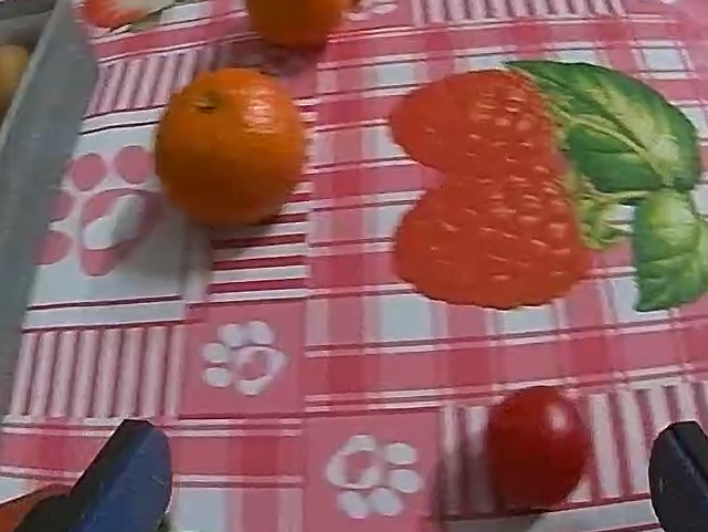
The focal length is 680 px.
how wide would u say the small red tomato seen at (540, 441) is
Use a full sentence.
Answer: To fit around the small red tomato seen at (540, 441), the fingers should spread 0.020 m.
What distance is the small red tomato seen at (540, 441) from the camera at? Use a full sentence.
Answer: Measured from the camera, the small red tomato seen at (540, 441) is 0.120 m away.
